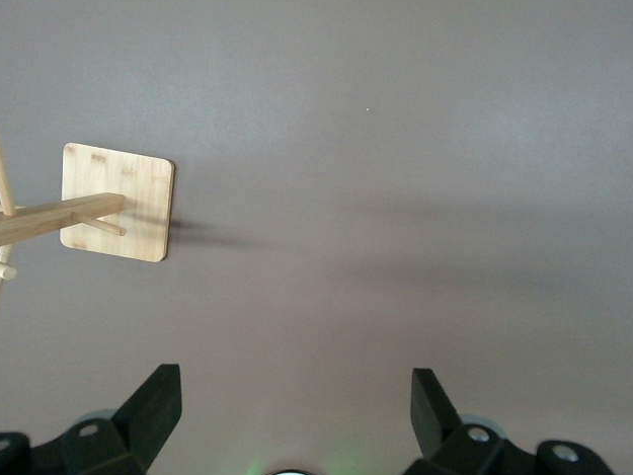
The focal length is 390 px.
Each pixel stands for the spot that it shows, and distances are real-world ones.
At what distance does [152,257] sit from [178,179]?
0.425ft

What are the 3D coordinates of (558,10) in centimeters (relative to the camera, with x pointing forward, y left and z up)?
(54.6, -34.0, 31.9)

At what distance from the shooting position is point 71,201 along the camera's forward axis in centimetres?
49.1

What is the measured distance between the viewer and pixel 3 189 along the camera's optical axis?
370 millimetres

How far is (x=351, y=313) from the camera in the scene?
2.085ft

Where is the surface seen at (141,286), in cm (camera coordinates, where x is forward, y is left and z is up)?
(62.9, 28.1, -7.8)

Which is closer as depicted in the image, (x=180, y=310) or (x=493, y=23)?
(x=493, y=23)

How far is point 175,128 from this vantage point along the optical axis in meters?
0.580

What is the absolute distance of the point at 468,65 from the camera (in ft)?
1.839

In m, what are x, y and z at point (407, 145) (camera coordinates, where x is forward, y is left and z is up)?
(0.583, -0.136, 0.137)

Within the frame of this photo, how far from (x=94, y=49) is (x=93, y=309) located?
395 millimetres

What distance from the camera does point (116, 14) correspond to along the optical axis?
549 millimetres

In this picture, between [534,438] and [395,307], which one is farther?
[534,438]

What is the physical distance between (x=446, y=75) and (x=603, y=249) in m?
0.373

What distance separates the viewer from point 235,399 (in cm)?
66.7

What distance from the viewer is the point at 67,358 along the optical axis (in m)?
0.654

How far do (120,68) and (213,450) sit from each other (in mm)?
639

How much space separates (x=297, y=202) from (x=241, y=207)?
0.281ft

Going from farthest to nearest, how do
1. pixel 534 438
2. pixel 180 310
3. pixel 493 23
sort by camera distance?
pixel 534 438, pixel 180 310, pixel 493 23

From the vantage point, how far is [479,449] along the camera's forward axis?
9.8cm

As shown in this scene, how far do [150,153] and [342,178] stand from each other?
0.951 feet

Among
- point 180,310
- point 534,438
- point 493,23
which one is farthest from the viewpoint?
point 534,438

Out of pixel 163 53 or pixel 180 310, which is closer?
pixel 163 53
